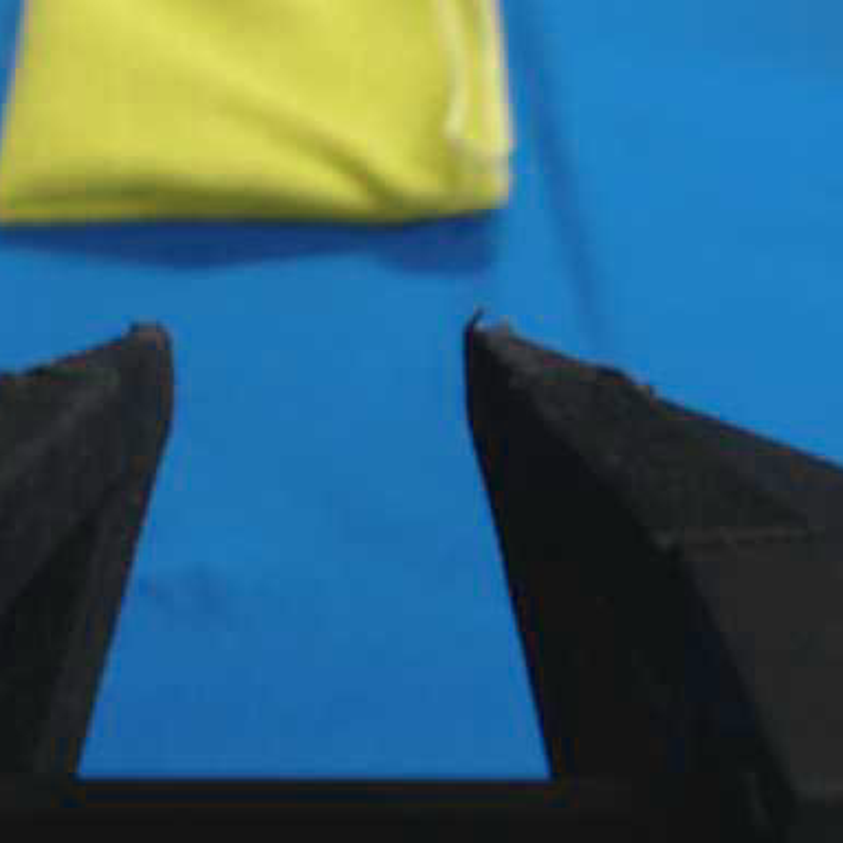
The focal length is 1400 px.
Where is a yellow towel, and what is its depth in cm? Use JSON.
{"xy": [247, 49], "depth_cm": 43.4}
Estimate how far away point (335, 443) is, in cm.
36.9
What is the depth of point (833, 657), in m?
0.07
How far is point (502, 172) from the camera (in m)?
0.40
